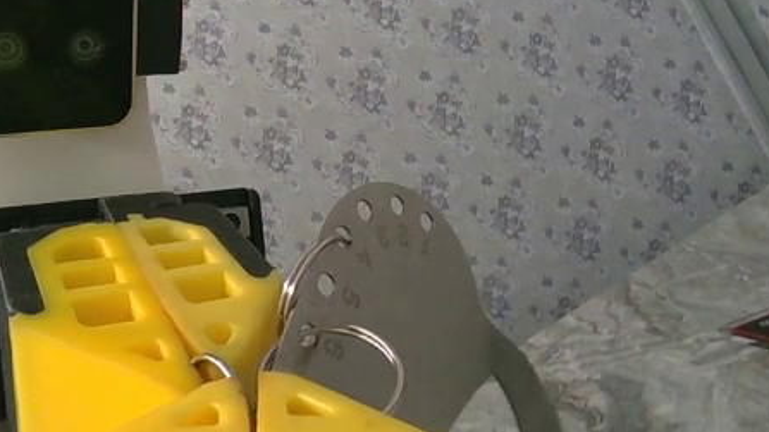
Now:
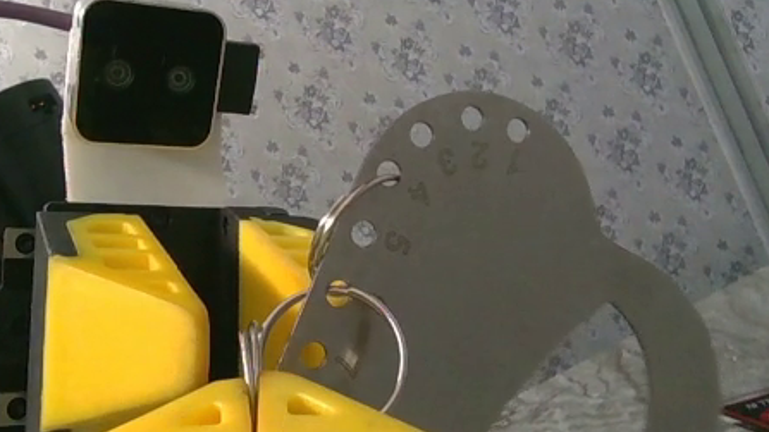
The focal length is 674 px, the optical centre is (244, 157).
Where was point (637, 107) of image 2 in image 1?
[625, 32]
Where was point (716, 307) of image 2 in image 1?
[724, 229]
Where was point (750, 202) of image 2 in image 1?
[753, 119]
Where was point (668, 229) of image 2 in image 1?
[669, 156]
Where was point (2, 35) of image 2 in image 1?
out of view
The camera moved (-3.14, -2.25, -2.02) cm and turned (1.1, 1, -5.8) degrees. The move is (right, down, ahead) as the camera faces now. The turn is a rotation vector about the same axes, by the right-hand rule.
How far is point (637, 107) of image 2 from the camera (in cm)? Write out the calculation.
In image 1: (625, 32)
Lens distortion: small
Corrected for the turn = (625, 32) rotated by (-1.1, -1, 5.8) degrees = (618, 84)
Disparity in y = 84 − 107 = -23 px
Pixels from centre = 84 − 157 = -73 px
Depth = (focal length × move down − pixels from centre × move ahead) ÷ disparity = (674 × (-2.25) − (-73) × (-2.02)) ÷ (-23) = (-1516.5 − 147.46) ÷ (-23) = -1663.96 ÷ (-23) = 72.3 cm
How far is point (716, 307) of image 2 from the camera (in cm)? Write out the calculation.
In image 1: (724, 229)
Lens distortion: small
Corrected for the turn = (724, 229) rotated by (-1.1, -1, 5.8) degrees = (698, 288)
Disparity in y = 288 − 307 = -19 px
Pixels from centre = 288 − 157 = 131 px
Depth = (focal length × move down − pixels from centre × move ahead) ÷ disparity = (674 × (-2.25) − 131 × (-2.02)) ÷ (-19) = (-1516.5 − (-264.62)) ÷ (-19) = -1251.88 ÷ (-19) = 65.9 cm
